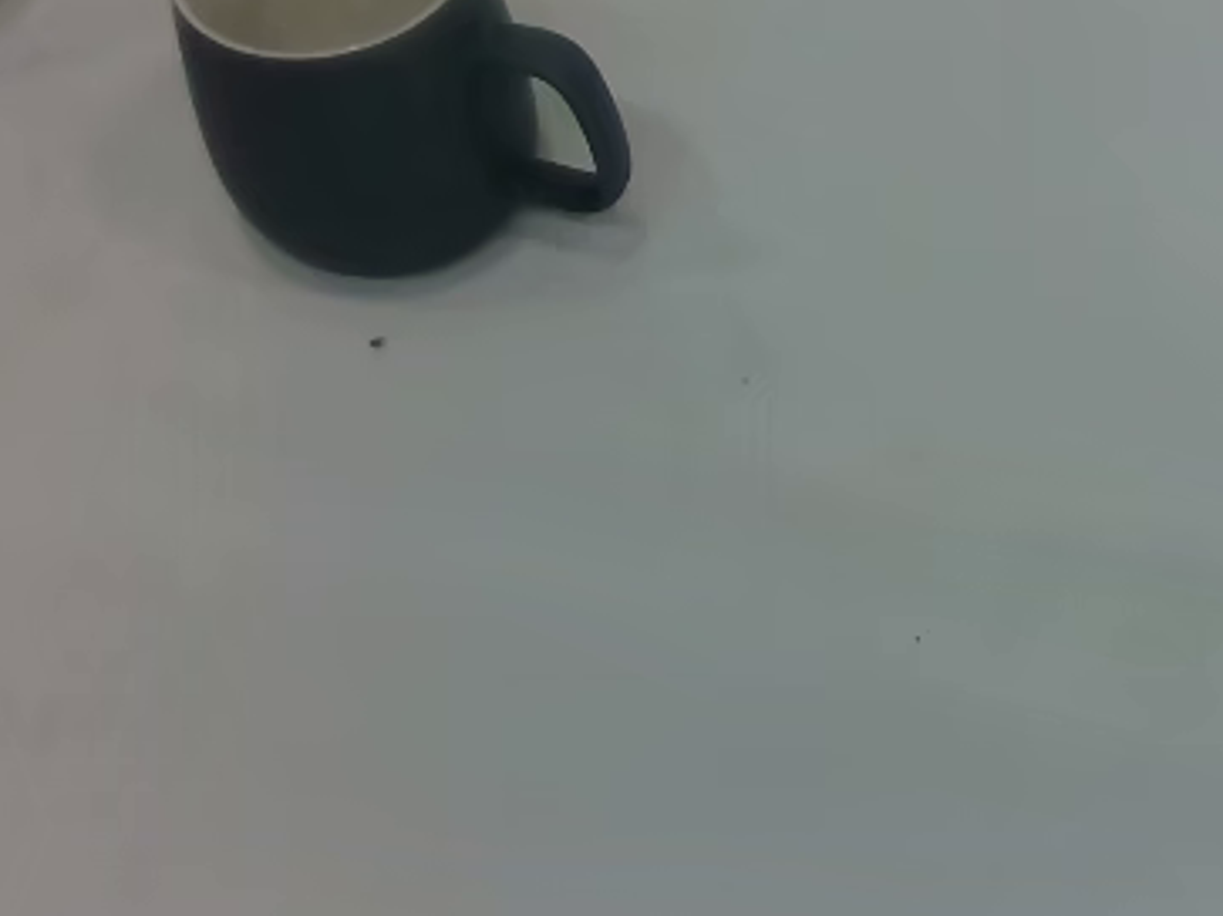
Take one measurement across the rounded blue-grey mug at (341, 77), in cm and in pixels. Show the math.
Physical size ~ 9.1 cm
Opposite edges: (199, 129), (510, 17)
Size in the image = sqrt((510 - 199)**2 + (129 - 17)**2) = 331 px
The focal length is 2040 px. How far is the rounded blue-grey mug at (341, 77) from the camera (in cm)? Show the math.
Distance = focal length * physical size / size in the image = 2040 * 9.1 / 331 = 56.1 cm
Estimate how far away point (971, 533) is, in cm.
56.0
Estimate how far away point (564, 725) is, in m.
0.529
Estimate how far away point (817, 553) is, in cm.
55.7
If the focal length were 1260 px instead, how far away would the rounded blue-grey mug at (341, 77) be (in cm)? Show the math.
Distance = focal length * physical size / size in the image = 1260 * 9.1 / 331 = 34.6 cm
